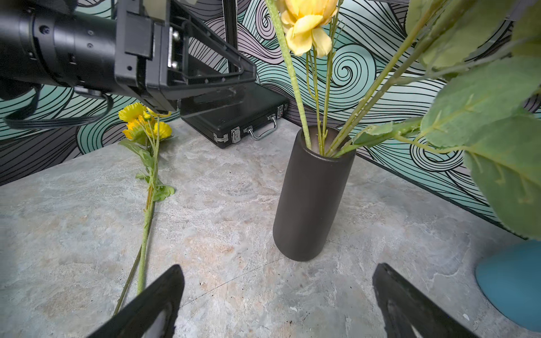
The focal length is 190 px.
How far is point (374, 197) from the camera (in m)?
0.47
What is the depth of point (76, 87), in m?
0.17
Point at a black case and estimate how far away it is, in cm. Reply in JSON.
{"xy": [241, 111], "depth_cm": 58.4}
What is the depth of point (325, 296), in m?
0.31
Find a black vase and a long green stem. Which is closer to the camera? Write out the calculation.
Black vase: at (316, 175), depth ≈ 22.7 cm
Long green stem: at (273, 11), depth ≈ 17.6 cm
Depths: 17.6 < 22.7
Answer: long green stem
